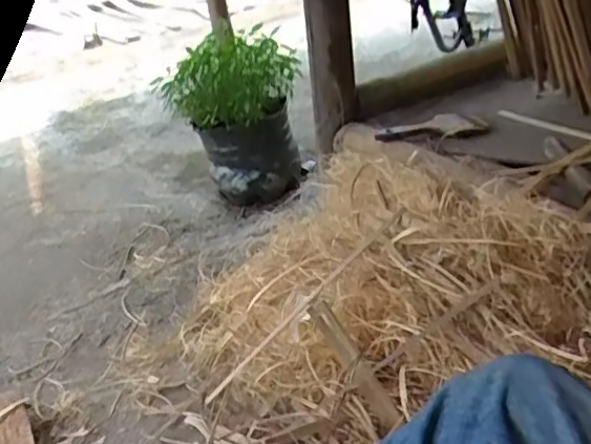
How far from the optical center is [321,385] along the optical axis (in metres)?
0.899

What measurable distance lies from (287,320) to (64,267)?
2.416 feet

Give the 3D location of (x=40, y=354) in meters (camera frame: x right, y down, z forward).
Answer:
(-0.434, 0.225, 1.103)

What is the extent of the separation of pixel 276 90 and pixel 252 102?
6.02 inches

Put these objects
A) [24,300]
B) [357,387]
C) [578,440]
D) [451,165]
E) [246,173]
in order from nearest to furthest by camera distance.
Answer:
1. [578,440]
2. [357,387]
3. [451,165]
4. [24,300]
5. [246,173]

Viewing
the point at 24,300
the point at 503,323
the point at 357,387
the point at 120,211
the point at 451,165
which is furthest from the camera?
the point at 120,211

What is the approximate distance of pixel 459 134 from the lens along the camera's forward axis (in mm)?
1241

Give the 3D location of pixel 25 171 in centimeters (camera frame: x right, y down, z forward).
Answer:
(-84.3, -15.7, 202.3)

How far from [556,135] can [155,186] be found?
40.95 inches

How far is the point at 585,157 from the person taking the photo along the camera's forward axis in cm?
104.4

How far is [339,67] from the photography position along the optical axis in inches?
51.81

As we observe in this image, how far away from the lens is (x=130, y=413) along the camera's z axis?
97.1 cm

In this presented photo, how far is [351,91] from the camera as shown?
53.99 inches

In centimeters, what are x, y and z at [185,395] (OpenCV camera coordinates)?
(-16.6, 26.1, 97.7)

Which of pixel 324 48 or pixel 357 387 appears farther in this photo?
pixel 324 48

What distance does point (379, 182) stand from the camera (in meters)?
1.049

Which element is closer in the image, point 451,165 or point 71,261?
point 451,165

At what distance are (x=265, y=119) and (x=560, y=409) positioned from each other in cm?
103.7

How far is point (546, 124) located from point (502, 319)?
56.0cm

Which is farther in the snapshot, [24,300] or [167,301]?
[24,300]

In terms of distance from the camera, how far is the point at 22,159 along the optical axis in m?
2.126

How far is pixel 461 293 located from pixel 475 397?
0.286 meters

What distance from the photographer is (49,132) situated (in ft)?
7.523
